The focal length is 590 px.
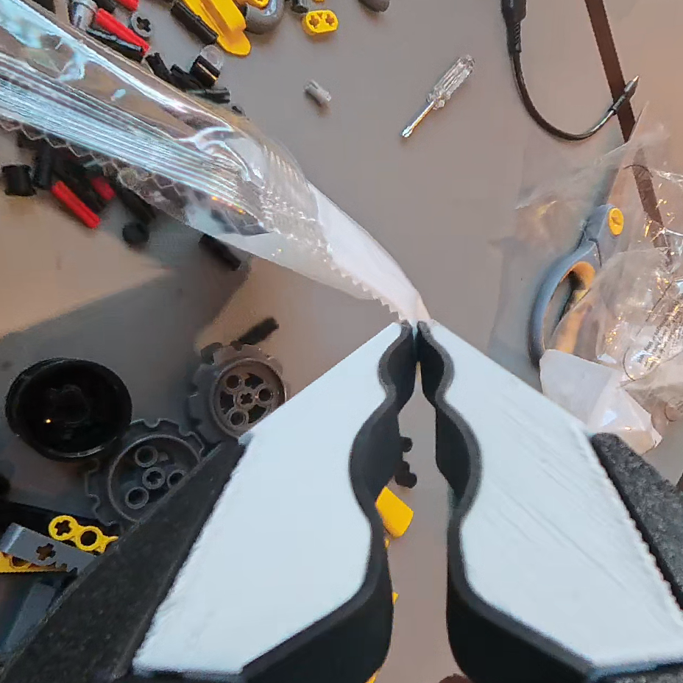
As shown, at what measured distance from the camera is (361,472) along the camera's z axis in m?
0.090

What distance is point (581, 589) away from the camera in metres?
0.066

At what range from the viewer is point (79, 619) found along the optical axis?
0.231ft

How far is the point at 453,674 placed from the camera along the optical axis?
30.5 cm

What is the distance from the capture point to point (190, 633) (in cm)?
6.7

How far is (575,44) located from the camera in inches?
14.16

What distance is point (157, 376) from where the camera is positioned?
0.725 ft

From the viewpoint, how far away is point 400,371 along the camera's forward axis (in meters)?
0.120
